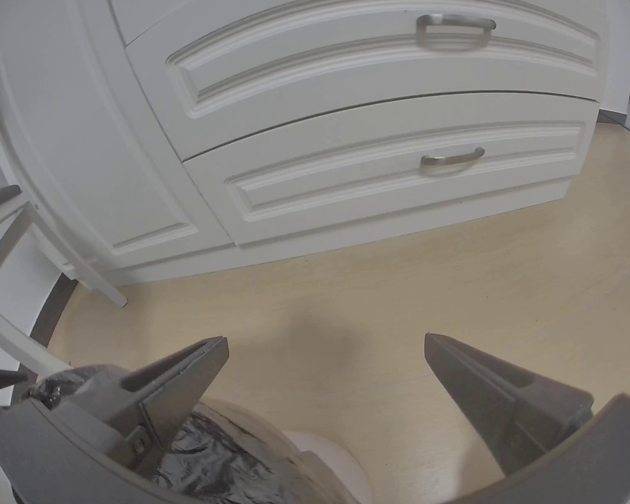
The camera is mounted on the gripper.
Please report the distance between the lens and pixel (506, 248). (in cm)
32.0 centimeters.
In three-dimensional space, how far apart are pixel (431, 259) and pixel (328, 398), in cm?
28.7 centimeters.
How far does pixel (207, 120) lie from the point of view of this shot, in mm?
230 millimeters.
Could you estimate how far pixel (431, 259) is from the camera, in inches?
14.2 inches.
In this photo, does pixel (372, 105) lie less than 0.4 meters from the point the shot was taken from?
Yes.
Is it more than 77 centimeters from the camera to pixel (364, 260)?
No.
